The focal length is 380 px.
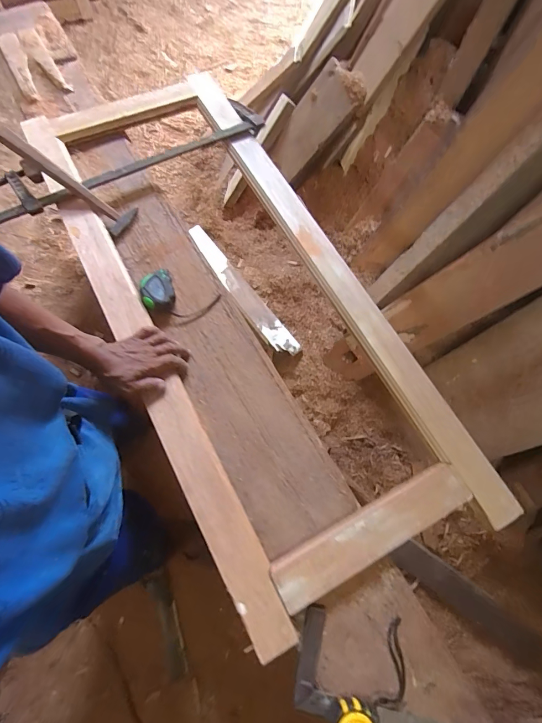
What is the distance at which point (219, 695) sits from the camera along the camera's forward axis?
1.12m

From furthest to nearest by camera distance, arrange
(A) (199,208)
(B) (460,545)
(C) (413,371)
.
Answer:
1. (A) (199,208)
2. (B) (460,545)
3. (C) (413,371)

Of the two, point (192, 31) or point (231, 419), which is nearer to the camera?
point (231, 419)

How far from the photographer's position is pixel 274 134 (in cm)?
132.1

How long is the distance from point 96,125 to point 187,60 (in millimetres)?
1178

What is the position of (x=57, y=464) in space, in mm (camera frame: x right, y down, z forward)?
(-232, 112, 413)

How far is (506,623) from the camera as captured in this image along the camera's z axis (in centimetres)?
102.7

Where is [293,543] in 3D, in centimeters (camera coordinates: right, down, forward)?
(3.7, 29.9, 62.3)

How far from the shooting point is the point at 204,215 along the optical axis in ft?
4.87

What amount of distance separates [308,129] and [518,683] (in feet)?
5.46

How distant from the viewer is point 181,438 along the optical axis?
0.64 meters

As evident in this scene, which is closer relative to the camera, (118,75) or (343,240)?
(343,240)

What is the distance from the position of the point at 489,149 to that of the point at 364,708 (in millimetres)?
1060

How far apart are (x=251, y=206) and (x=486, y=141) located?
805 millimetres

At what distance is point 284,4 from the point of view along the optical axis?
1.76m

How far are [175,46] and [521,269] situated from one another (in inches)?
71.01

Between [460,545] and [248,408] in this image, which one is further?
[460,545]

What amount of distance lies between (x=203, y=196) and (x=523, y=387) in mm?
1275

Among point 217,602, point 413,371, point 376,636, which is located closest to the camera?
point 376,636

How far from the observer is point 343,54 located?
1168 mm

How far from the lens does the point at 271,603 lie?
55.7 cm

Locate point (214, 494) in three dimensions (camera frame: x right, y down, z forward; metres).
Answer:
(-0.091, 0.214, 0.611)

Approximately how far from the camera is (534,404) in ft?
2.73
